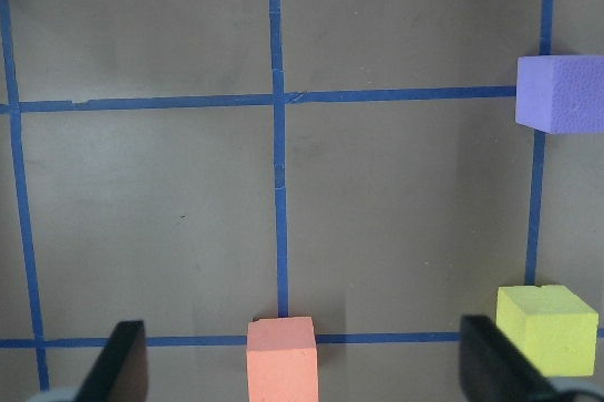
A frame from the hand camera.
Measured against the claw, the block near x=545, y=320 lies right.
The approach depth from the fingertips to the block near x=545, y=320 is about 26.5 centimetres.
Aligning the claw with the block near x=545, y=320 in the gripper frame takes 22.8 centimetres to the right and 12.2 centimetres down.
